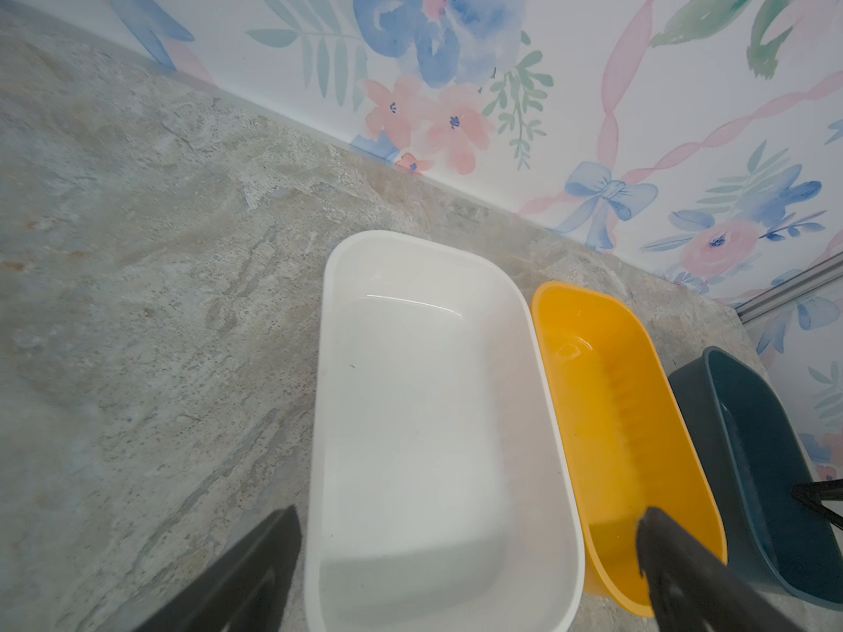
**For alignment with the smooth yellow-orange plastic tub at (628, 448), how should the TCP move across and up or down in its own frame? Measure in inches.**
To center the smooth yellow-orange plastic tub at (628, 448) on the tool axis, the gripper moves 6.6 inches to the right and 7.1 inches down.

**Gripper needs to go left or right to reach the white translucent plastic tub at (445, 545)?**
For the white translucent plastic tub at (445, 545), it's left.

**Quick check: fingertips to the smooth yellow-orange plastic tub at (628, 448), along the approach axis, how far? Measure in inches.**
8.1 inches in the pointing direction.

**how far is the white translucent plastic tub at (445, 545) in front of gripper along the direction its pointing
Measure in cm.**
Approximately 9.2 centimeters.

